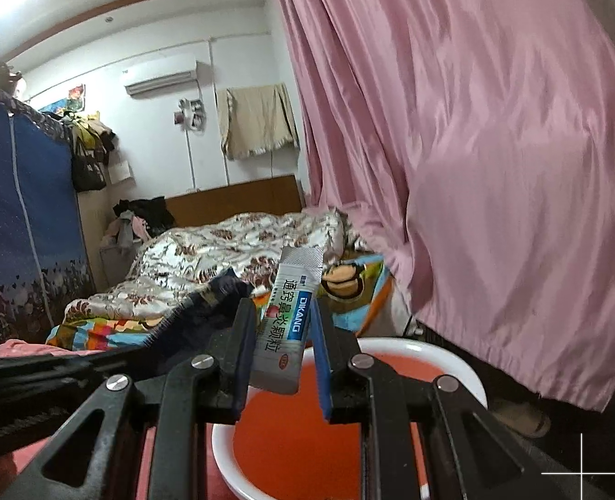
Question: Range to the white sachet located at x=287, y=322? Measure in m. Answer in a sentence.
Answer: From where the picture was taken, the white sachet located at x=287, y=322 is about 0.12 m away.

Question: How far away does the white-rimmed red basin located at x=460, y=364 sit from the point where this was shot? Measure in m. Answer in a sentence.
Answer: The camera sees the white-rimmed red basin located at x=460, y=364 at a depth of 0.27 m.

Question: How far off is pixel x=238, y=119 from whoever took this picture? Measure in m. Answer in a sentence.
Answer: The distance between the lens and pixel x=238, y=119 is 2.50 m.

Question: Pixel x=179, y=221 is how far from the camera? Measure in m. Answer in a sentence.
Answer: Along the camera's viewing axis, pixel x=179, y=221 is 2.46 m out.

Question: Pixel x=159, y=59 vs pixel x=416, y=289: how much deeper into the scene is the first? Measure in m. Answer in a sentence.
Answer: Subtracting the depth of pixel x=416, y=289 from that of pixel x=159, y=59 gives 1.52 m.

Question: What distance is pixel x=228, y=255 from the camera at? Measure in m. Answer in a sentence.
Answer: Pixel x=228, y=255 appears at a camera distance of 1.16 m.

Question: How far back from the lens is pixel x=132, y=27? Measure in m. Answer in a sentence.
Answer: Pixel x=132, y=27 is at a depth of 2.09 m.

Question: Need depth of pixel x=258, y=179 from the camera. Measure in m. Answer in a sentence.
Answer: Pixel x=258, y=179 sits 2.72 m from the camera.

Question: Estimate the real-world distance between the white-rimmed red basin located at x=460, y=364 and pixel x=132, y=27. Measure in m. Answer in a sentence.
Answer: The straight-line distance between the white-rimmed red basin located at x=460, y=364 and pixel x=132, y=27 is 3.99 m.

